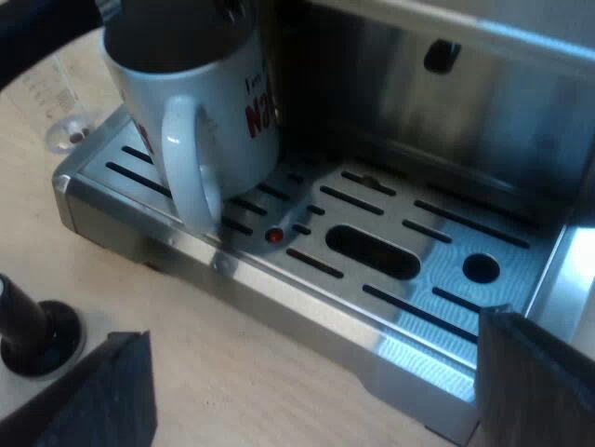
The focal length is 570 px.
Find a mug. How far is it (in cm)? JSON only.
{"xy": [172, 95], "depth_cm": 27.6}
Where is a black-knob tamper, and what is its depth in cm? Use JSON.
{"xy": [42, 334], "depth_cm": 34.4}
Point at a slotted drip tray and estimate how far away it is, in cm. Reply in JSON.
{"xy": [416, 256], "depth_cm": 31.7}
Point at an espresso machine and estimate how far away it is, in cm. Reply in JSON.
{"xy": [426, 200], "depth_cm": 33.8}
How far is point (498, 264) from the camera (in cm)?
30.9
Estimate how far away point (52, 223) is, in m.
0.422
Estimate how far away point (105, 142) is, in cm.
38.5
